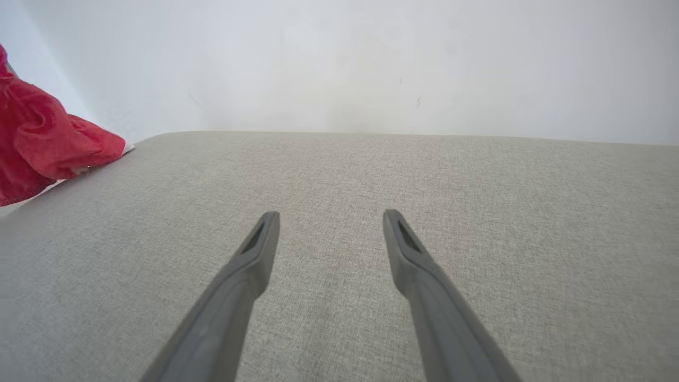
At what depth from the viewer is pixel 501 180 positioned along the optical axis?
0.748 feet

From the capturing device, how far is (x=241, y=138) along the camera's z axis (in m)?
0.427

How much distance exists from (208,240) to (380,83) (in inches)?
16.50

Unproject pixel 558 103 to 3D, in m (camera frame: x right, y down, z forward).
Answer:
(0.350, -0.171, 0.399)

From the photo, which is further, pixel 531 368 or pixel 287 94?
pixel 287 94

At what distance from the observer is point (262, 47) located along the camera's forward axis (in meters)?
0.525

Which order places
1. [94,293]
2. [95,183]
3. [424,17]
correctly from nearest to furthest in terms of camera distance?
[94,293], [95,183], [424,17]

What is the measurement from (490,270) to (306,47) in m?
0.512

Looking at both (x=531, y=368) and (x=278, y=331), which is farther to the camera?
(x=278, y=331)

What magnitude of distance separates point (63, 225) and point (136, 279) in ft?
0.596

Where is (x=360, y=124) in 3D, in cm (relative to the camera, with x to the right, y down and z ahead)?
(4.3, -18.1, 54.4)

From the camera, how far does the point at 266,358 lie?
0.142m

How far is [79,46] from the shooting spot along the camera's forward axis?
28.09 inches

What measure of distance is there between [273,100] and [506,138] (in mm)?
479

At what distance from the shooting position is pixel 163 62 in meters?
0.639

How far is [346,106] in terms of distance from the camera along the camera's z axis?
53.4cm

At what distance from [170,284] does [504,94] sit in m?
0.525

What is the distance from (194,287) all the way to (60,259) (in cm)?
17.4

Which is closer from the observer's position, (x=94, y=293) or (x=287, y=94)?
(x=94, y=293)

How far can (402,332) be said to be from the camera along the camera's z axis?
139 mm

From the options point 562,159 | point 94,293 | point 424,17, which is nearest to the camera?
point 94,293

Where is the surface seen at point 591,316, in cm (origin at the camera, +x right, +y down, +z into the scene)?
(13.3, 5.6, 12.9)

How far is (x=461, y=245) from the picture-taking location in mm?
176
